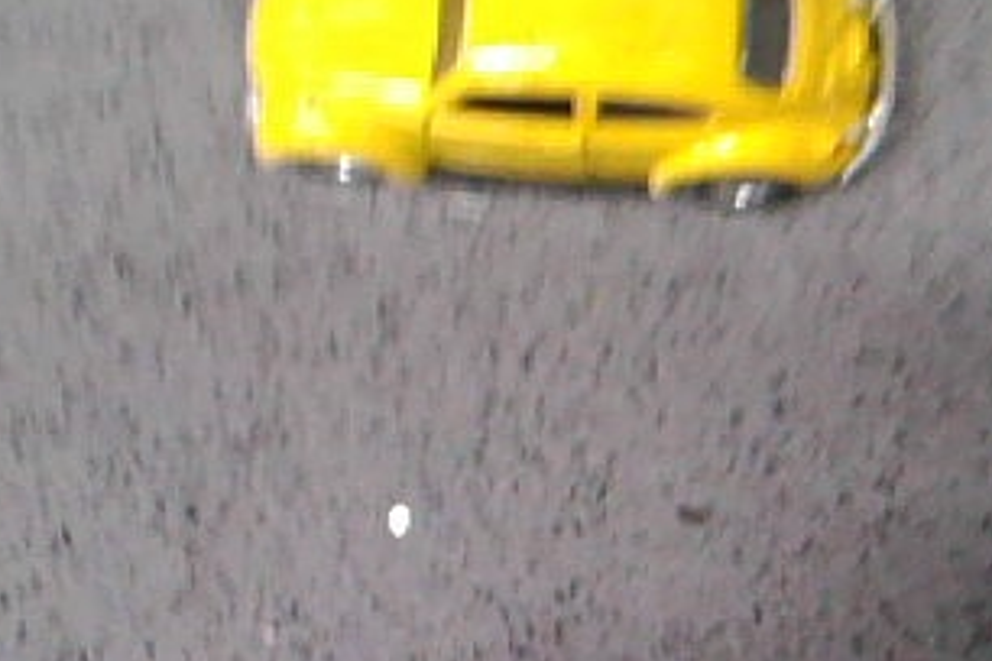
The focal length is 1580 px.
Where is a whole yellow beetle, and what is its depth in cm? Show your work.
Location: (565, 46)
Edges: (251, 16), (895, 59)
Size in the image = √((895 - 251)² + (59 - 16)²) = 645 px
Physical size ≈ 11.0 cm
Distance = focal length × physical size / size in the image = 1580 × 11.0 / 645 = 26.9 cm
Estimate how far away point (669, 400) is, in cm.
27.3
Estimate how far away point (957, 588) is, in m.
0.264
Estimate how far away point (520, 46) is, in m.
0.247
